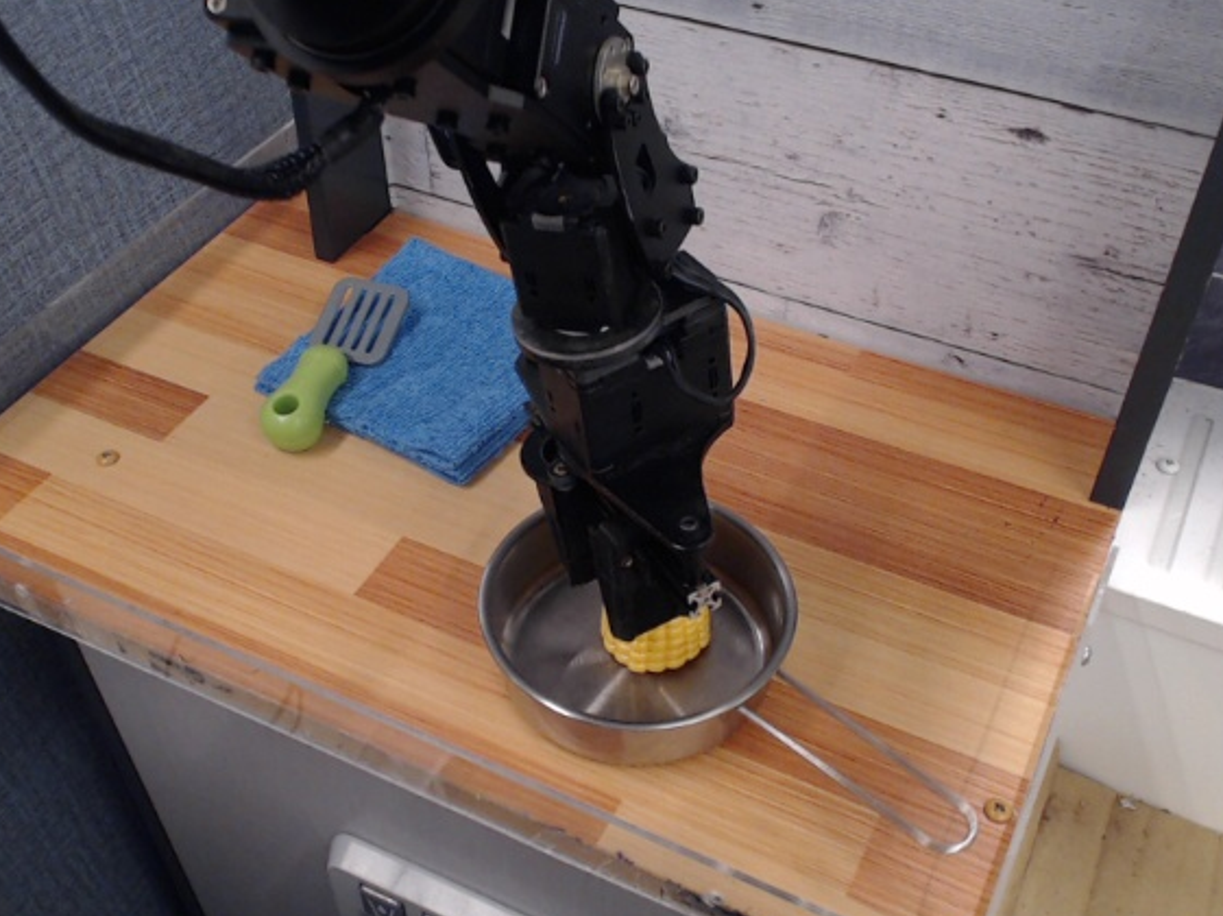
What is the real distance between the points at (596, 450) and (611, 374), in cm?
2.3
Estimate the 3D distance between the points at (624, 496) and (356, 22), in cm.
16.1
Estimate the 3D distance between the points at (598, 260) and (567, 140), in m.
0.041
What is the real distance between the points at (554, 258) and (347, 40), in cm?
10.6
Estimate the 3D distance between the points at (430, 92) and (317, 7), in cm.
3.7
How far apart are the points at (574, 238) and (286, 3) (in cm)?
10.3
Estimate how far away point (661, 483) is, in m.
0.356
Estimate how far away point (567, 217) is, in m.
0.312
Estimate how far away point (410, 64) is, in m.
0.227
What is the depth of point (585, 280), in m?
0.323
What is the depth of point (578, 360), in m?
0.330
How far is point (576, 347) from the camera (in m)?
0.329
